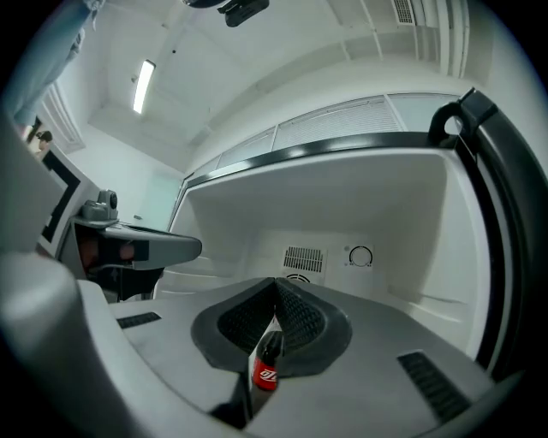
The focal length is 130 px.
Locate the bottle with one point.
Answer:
(266,365)

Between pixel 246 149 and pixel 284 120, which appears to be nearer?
pixel 284 120

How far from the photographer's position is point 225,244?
310 mm

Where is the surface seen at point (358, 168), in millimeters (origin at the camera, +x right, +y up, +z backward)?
(69, 38, -96)

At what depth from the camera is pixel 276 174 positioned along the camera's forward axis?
0.13 meters

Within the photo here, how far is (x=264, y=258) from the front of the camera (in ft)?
1.08

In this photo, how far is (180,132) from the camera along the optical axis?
266.3 centimetres

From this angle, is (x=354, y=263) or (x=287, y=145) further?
(x=287, y=145)

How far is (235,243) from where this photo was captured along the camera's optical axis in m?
0.34

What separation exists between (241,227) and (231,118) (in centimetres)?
294.8

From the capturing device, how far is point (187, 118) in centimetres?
227.2

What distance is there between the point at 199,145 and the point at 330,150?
4296 mm

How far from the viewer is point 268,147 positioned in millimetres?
1246

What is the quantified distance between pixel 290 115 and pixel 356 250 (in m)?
1.52

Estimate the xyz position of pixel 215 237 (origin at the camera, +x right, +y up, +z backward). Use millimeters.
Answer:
(-144, -57, -286)

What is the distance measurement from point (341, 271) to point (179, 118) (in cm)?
396.4

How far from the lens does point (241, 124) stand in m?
1.85

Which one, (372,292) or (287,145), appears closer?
(372,292)
